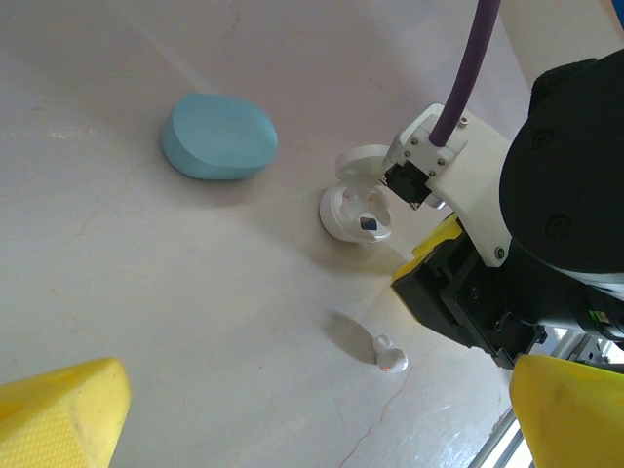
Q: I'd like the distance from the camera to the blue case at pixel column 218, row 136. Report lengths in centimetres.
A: 18.8 cm
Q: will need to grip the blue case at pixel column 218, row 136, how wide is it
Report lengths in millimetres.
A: 43 mm
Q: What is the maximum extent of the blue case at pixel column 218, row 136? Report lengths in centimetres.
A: 6.1 cm
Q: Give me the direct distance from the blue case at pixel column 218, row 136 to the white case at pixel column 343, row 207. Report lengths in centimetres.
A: 9.1 cm
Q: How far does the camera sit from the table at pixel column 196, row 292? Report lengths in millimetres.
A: 186 mm
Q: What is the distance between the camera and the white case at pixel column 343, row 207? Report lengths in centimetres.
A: 24.3 cm
